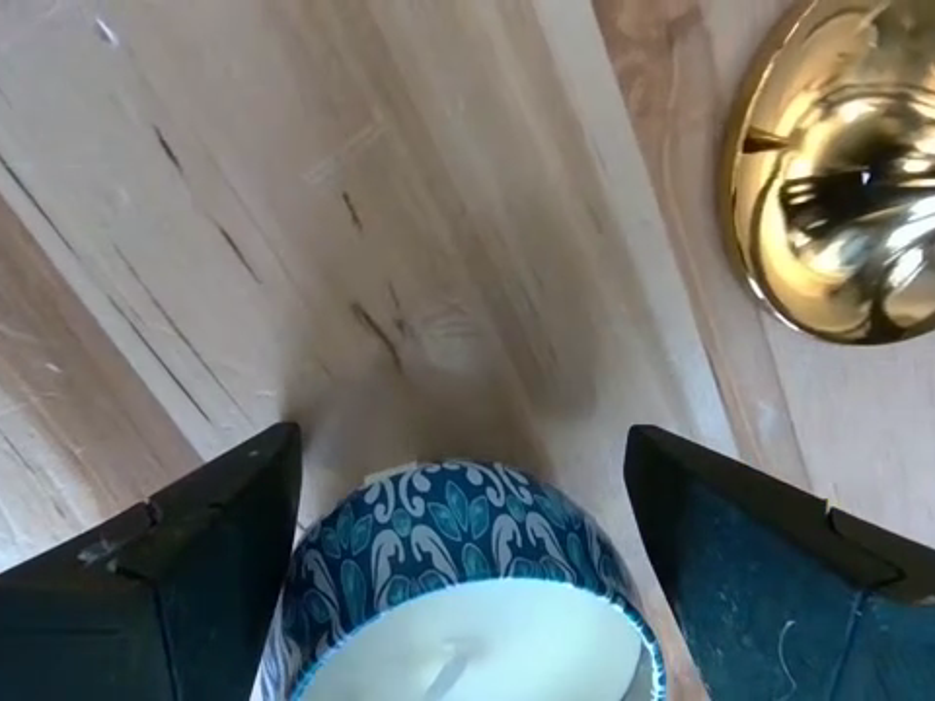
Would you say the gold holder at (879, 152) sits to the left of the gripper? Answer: no
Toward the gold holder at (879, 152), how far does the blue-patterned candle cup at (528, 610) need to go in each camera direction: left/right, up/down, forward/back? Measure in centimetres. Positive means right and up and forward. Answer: [5.3, 6.8, 0.1]
